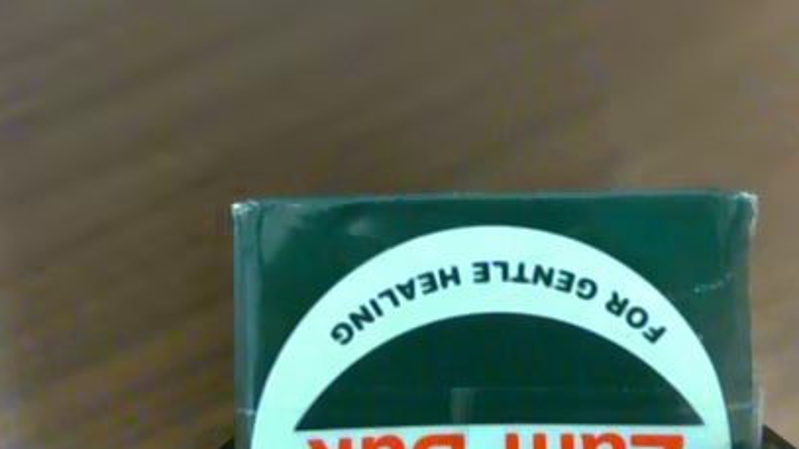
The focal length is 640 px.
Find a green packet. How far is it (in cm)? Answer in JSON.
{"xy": [499, 420], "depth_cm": 7.3}
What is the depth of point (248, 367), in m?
0.07
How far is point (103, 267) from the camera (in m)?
0.09
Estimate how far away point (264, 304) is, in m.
0.07
